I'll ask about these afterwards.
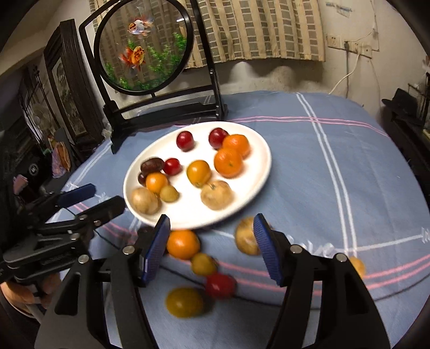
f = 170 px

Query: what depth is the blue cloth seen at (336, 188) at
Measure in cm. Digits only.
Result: 19.1
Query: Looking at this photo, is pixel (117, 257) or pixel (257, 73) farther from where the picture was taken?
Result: pixel (257, 73)
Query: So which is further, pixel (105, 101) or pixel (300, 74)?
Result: pixel (300, 74)
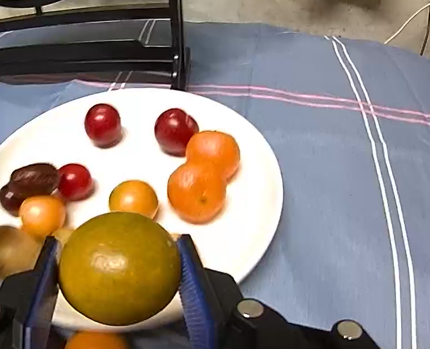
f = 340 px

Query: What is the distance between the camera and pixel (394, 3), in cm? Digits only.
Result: 83.5
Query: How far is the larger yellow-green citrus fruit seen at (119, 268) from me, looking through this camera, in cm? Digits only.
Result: 9.4
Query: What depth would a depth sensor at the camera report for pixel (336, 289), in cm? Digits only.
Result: 22.8
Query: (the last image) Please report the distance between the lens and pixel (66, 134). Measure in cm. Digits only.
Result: 32.2
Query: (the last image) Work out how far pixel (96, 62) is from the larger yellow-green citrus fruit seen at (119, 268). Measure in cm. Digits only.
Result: 35.9
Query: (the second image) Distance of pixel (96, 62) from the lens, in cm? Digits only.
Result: 38.9
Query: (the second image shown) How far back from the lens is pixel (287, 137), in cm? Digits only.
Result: 33.6
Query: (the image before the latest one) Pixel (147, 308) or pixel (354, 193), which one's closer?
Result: pixel (147, 308)
